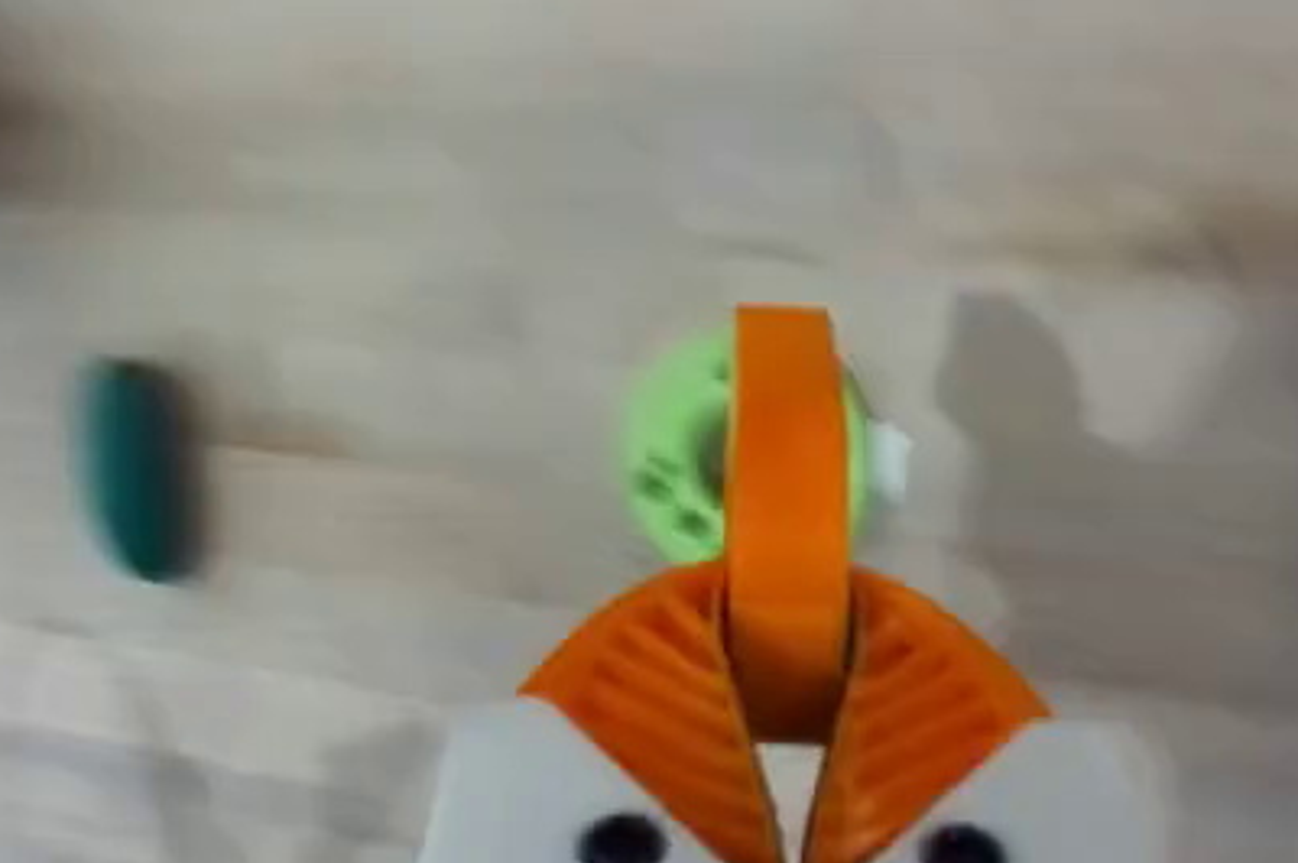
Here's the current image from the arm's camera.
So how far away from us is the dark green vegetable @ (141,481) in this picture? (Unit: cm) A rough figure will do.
about 48 cm
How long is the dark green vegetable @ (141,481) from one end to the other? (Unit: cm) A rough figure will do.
about 9 cm
